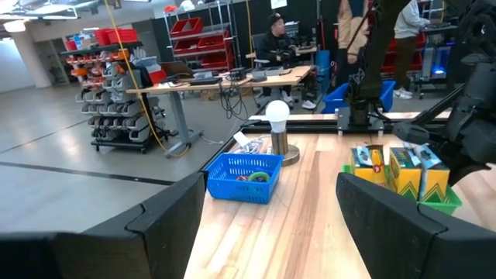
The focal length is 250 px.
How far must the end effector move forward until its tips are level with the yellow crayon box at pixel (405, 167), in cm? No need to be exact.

Roughly 23 centimetres ahead of the tips.

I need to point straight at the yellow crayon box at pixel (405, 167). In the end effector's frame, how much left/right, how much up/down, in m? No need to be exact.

Aligning the claw with the yellow crayon box at pixel (405, 167) in the gripper's own frame takes 0.22 metres right and 0.10 metres down.

